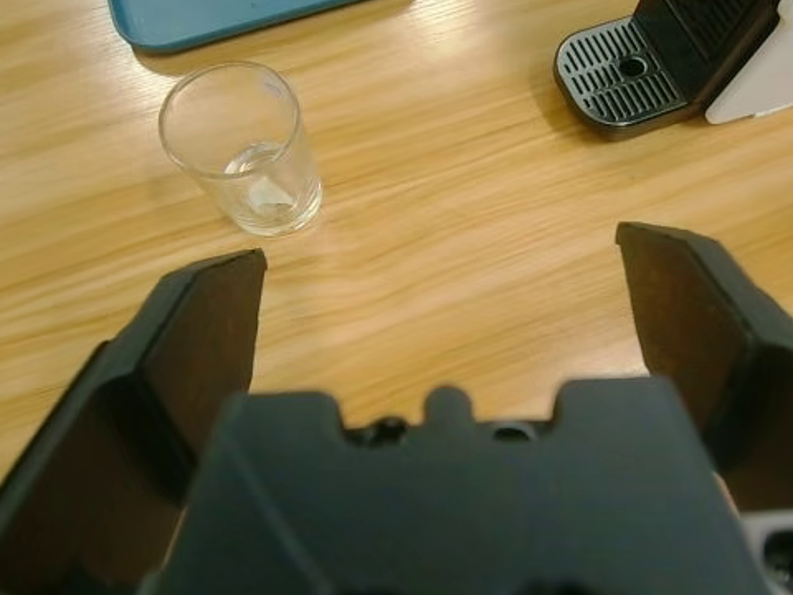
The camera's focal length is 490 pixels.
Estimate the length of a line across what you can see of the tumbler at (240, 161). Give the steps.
True size ≈ 10.0 cm
Endpoints: (215, 67), (261, 235)
Size in pixels = √((261 − 215)² + (235 − 67)²) = 174 px
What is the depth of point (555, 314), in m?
0.318
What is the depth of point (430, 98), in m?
0.363
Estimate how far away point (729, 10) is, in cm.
28.5
